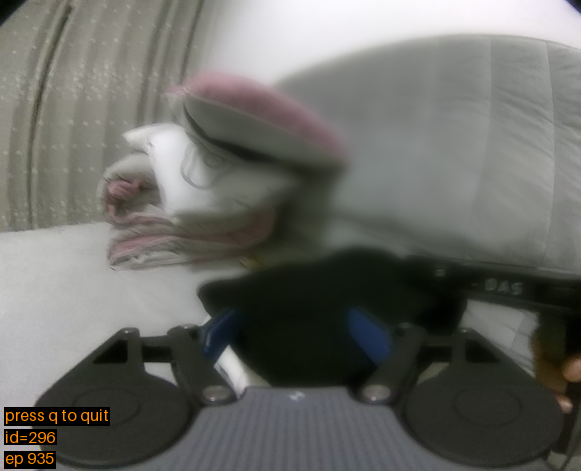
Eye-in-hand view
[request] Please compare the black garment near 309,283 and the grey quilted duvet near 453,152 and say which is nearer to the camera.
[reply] the black garment
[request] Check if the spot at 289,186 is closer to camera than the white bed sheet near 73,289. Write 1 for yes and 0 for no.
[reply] 0
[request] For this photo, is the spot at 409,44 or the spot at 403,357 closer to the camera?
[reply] the spot at 403,357
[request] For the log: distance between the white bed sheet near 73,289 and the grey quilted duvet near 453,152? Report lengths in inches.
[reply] 31.7 inches
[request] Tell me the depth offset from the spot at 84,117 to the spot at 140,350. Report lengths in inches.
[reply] -52.1 inches
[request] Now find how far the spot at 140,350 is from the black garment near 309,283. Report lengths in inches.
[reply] 5.1 inches
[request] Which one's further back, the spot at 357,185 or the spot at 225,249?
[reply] the spot at 225,249
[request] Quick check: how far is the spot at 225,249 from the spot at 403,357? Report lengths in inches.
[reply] 25.6 inches
